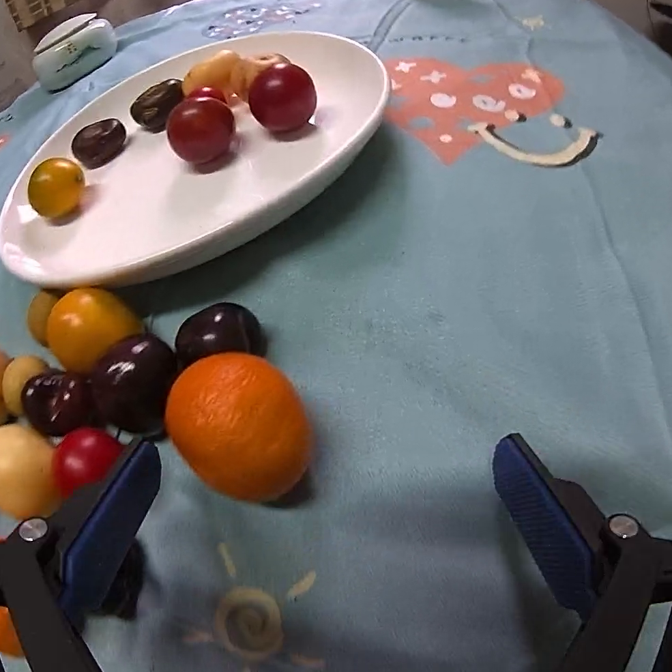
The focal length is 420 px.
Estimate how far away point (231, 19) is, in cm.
43.7
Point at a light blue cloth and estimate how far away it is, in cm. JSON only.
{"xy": [594, 306], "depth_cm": 13.8}
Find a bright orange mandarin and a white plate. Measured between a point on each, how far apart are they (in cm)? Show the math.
Bright orange mandarin: at (234, 417), depth ≈ 10.0 cm
White plate: at (151, 217), depth ≈ 20.5 cm
Offset in the image plane ≈ 10.8 cm
Depth offset = 20.5 - 10.0 = 10.5 cm
Total distance = √(offset in the image plane² + depth offset²) = √(10.8² + 10.5²) = 15.1 cm
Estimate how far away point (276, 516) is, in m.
0.120
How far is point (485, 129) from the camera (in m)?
0.209
